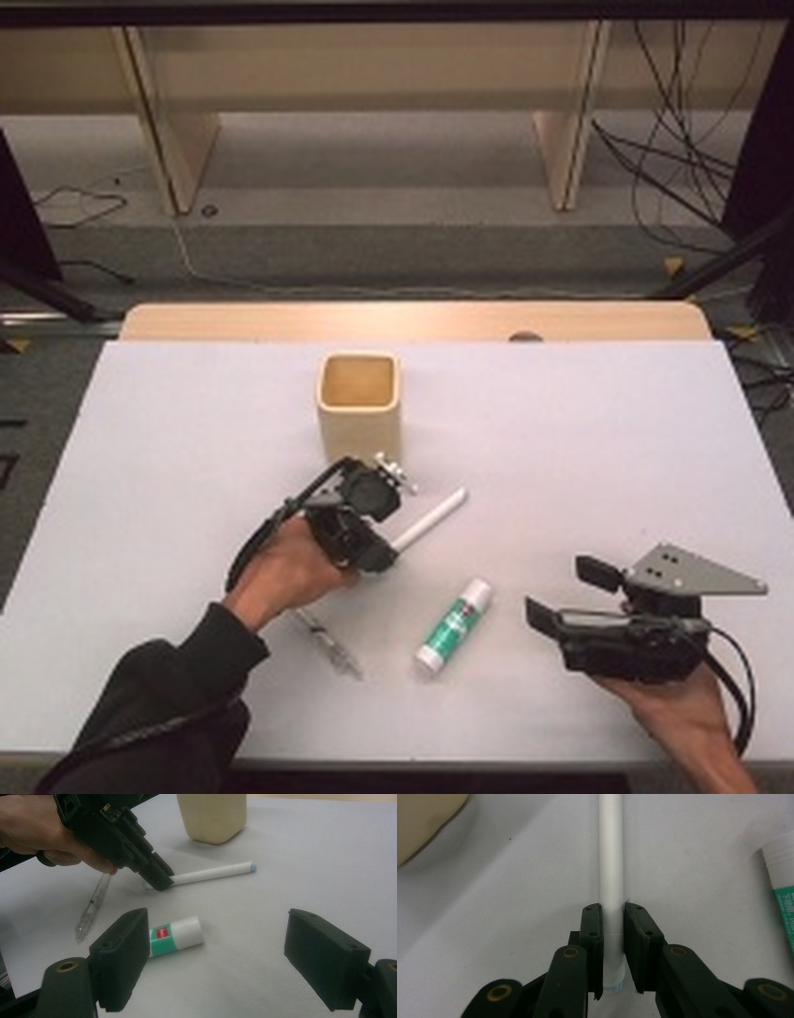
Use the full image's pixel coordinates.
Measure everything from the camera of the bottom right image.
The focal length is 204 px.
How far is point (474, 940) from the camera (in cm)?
11.1
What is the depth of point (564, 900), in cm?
11.4
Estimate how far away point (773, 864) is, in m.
0.104
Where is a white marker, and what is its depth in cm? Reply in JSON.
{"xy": [610, 864], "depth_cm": 9.2}
